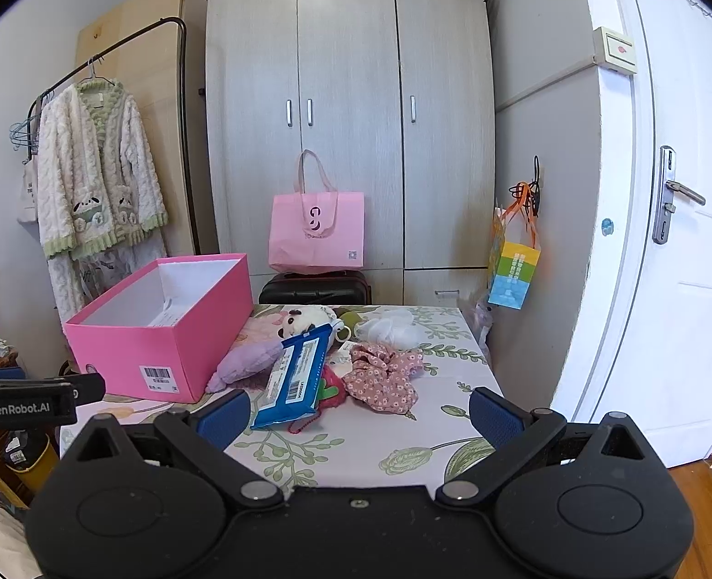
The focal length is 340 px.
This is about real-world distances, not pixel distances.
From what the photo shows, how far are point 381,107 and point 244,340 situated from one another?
37.11 inches

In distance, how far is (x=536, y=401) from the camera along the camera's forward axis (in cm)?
82.5

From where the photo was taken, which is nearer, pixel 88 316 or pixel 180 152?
pixel 88 316

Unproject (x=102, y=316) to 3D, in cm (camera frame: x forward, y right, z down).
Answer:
(42.2, -39.5, 3.4)

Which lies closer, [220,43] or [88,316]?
[88,316]

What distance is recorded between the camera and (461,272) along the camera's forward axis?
130.5 centimetres

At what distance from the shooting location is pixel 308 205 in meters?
1.122

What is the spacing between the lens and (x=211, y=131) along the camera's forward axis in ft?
3.552

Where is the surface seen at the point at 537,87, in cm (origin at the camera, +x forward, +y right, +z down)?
(75.9, 51.9, -59.6)

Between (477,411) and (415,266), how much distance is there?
1.193 metres

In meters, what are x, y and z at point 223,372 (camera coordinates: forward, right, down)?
(0.393, -0.165, 0.101)

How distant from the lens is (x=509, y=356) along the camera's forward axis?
1084 mm

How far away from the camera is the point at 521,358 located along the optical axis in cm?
96.0

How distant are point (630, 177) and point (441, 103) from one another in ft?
2.454

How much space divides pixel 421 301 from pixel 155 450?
1316 millimetres

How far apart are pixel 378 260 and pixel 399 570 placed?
1254 millimetres

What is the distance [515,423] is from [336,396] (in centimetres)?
30.3

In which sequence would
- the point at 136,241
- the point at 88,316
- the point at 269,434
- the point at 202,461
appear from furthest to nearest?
the point at 136,241 → the point at 88,316 → the point at 269,434 → the point at 202,461

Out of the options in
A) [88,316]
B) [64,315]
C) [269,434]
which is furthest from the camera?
[64,315]

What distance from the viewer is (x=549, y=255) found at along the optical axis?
0.785 m

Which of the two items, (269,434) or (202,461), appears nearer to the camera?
(202,461)

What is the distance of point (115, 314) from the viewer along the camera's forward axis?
460 mm

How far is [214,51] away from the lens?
95.9 centimetres
